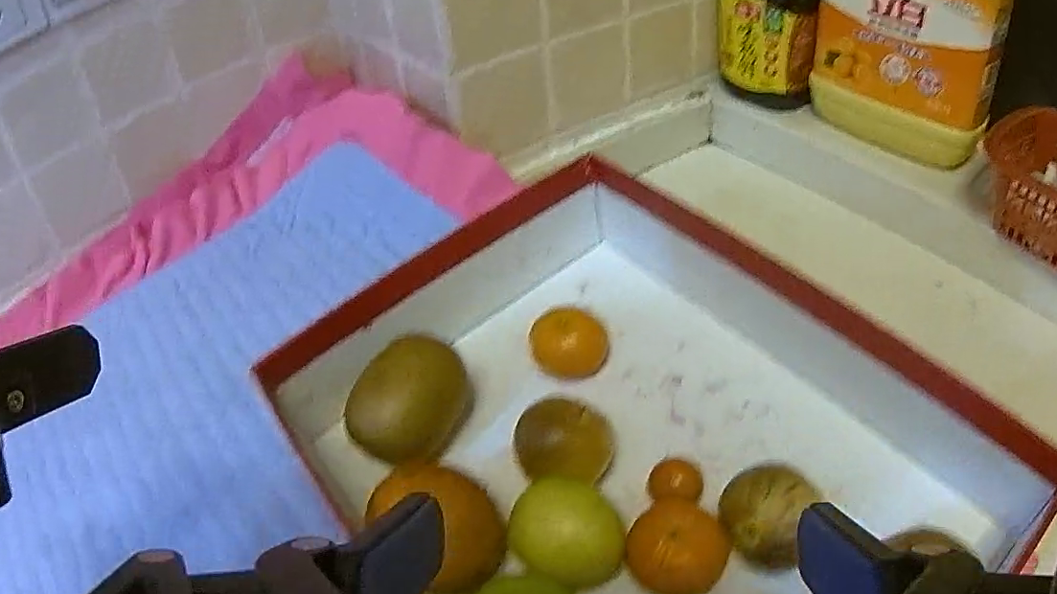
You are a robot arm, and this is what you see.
I'm curious how wide the small orange at pixel <676, 544> is. (Unit: cm) Tell me briefly. 4.2 cm, roughly.
depth from camera for the small orange at pixel <676, 544>
(Unit: cm) Tell me briefly. Roughly 28.0 cm.
